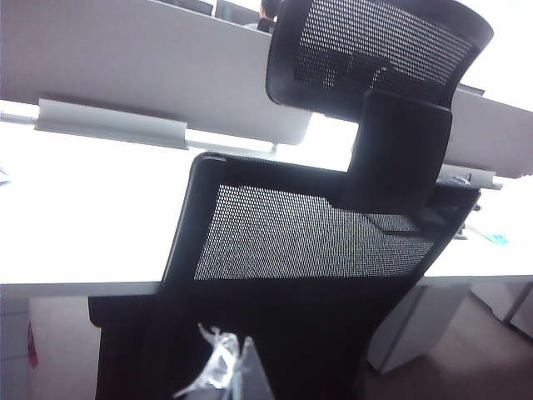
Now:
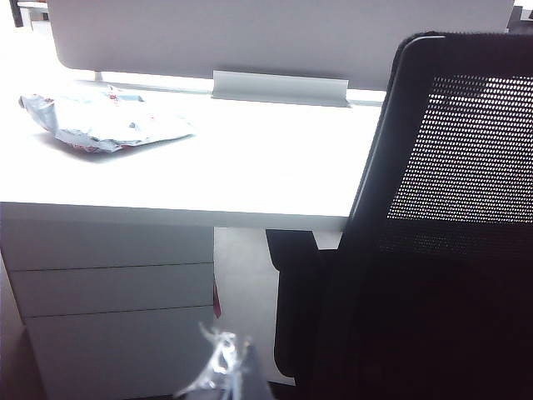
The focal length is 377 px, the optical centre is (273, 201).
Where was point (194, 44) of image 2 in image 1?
[17, 69]
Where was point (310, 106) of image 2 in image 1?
[147, 145]
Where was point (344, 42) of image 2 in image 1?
[182, 88]
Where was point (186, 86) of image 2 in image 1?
[5, 110]
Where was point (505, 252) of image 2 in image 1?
[288, 300]
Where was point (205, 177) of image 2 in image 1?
[15, 238]
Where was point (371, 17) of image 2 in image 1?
[206, 70]
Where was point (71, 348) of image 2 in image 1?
out of view
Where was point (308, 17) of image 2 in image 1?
[146, 60]
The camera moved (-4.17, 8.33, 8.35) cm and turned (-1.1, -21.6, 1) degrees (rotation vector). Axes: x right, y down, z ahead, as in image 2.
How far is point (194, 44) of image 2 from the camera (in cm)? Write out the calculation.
In image 1: (17, 69)
Lens distortion: small
Without the rotation = (17, 69) rotated by (1.1, 21.6, -1) degrees = (186, 84)
Parallax in y = 84 - 44 = 40 px
Pixels from centre = 84 - 201 = -117 px
Depth = (focal length * move down - pixels from centre * move ahead) / parallax = (377 * 8.33 - (-117) * 8.35) / 40 = (3140.41 - (-976.95)) / 40 = 4117.36 / 40 = 102.9 cm
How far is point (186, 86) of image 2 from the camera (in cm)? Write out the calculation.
In image 1: (5, 110)
Lens distortion: small
Without the rotation = (5, 110) rotated by (1.1, 21.6, -1) degrees = (178, 120)
Parallax in y = 120 - 86 = 34 px
Pixels from centre = 120 - 201 = -81 px
Depth = (focal length * move down - pixels from centre * move ahead) / parallax = (377 * 8.33 - (-81) * 8.35) / 34 = (3140.41 - (-676.35)) / 34 = 3816.76 / 34 = 112.3 cm
